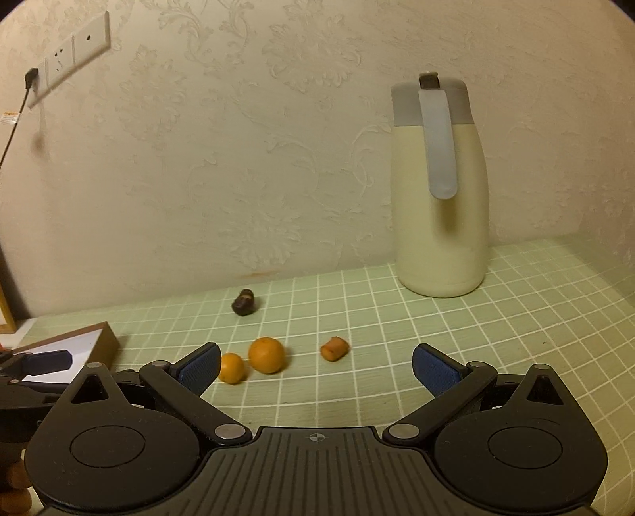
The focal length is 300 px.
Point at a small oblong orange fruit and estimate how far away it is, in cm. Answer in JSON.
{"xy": [334, 348], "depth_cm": 30.3}
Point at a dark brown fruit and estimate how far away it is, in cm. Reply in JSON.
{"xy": [243, 302], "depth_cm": 40.6}
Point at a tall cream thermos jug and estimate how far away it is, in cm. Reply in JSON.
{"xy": [439, 191], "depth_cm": 25.8}
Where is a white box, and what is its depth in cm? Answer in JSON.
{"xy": [85, 343], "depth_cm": 37.3}
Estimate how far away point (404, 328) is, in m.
0.33
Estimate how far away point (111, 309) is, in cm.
48.9
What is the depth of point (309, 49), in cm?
33.7
